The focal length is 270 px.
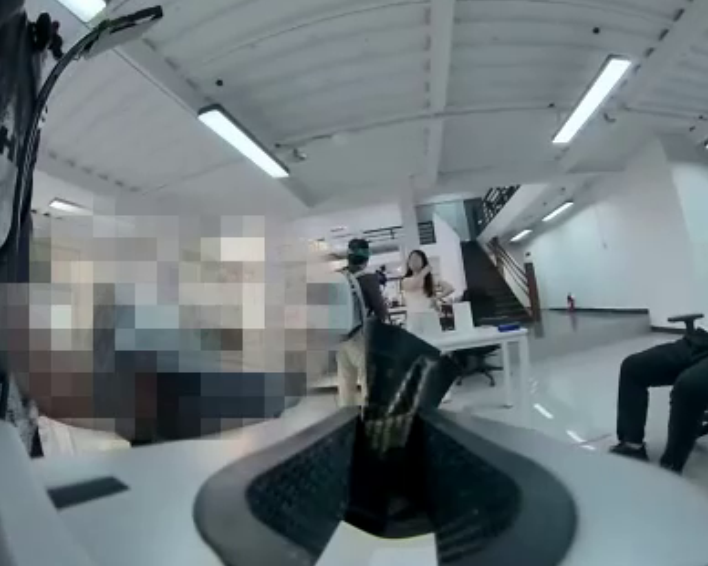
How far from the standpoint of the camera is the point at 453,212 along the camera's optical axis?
19.038 ft

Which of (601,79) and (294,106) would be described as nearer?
(601,79)

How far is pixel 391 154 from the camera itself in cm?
321.3

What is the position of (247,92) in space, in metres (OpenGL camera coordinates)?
(-0.946, 1.590, -2.008)

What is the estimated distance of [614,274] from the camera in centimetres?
366.5

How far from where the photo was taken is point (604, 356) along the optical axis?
8.308ft

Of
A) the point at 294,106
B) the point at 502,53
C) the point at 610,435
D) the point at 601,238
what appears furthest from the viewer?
the point at 601,238

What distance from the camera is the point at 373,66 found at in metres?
1.86

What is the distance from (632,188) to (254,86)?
5.31 meters

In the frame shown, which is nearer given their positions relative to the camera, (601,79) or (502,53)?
(601,79)

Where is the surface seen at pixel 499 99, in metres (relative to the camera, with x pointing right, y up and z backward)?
(1.391, 1.840, -2.171)

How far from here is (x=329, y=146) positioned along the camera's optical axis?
296.8 centimetres

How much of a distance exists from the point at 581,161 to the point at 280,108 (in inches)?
171.18

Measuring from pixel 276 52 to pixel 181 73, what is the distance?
769 mm

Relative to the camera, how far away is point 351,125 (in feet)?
8.64

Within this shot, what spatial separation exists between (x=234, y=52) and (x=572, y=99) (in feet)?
10.44

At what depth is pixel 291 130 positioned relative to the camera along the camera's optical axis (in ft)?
8.61

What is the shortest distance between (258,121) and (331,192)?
1.90m

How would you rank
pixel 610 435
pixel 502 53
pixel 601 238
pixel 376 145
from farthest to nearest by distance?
pixel 601 238, pixel 376 145, pixel 502 53, pixel 610 435

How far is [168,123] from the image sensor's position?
2196 millimetres

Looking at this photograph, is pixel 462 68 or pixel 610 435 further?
pixel 462 68

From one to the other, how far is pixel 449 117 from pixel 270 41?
167.7 cm

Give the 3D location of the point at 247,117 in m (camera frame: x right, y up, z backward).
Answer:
(-1.047, 1.541, -2.327)
